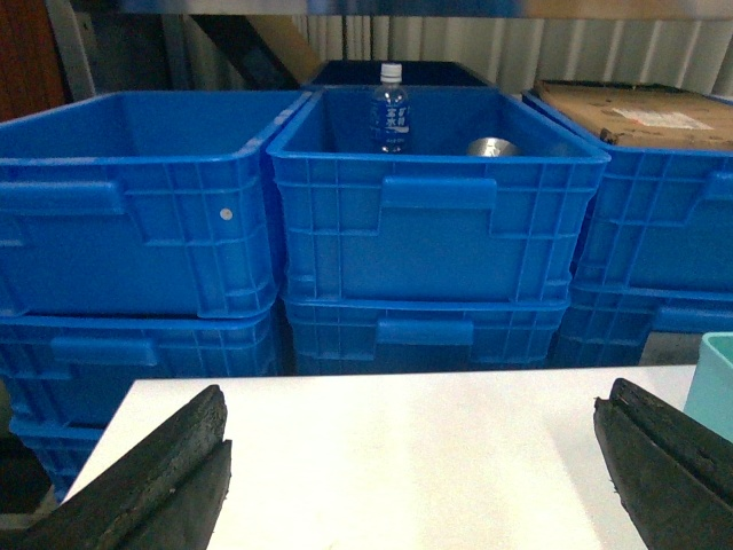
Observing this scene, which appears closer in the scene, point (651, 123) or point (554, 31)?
point (651, 123)

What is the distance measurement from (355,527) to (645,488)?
28.6cm

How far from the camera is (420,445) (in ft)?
1.30

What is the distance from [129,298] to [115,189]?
12.0 cm

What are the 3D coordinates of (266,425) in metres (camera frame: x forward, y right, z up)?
(0.414, -0.098, -0.124)

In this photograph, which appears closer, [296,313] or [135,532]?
[135,532]

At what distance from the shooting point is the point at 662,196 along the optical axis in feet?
1.54

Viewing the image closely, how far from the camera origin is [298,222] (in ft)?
1.48

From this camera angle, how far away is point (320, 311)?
49.8 cm

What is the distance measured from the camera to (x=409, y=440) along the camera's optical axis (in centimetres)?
40.1

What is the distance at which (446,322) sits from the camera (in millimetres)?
494

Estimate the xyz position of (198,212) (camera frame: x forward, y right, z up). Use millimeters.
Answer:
(404, -155, 65)

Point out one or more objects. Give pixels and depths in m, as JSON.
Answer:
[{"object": "bare white worktop", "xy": [401, 457], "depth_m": 0.385}]

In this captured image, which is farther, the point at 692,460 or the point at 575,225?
the point at 575,225

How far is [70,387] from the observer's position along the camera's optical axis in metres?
0.51

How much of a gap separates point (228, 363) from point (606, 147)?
17.23 inches

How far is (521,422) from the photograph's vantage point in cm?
41.8

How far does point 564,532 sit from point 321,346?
0.30m
